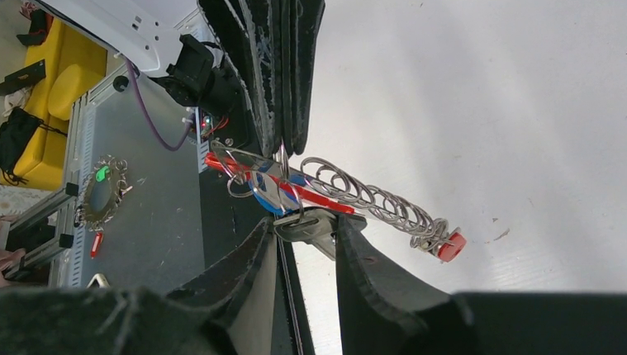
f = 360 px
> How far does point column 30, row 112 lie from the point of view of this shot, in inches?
Its depth is about 89.0 inches.
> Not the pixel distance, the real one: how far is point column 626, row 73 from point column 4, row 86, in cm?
Around 311.6 centimetres, point to point.
